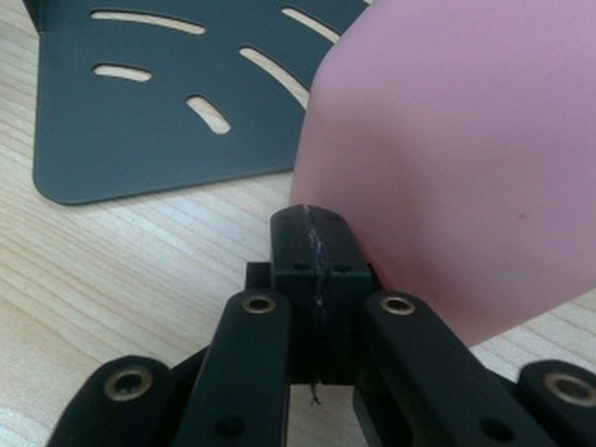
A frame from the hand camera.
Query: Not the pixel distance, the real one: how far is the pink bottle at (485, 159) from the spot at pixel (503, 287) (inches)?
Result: 1.3 in
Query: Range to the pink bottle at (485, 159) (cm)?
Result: 8.4 cm
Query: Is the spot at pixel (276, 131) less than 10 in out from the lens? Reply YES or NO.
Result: YES
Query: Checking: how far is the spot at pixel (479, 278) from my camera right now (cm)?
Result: 9.9 cm
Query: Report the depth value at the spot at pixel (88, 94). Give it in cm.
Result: 16.1 cm
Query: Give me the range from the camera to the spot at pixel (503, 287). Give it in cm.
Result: 9.8 cm
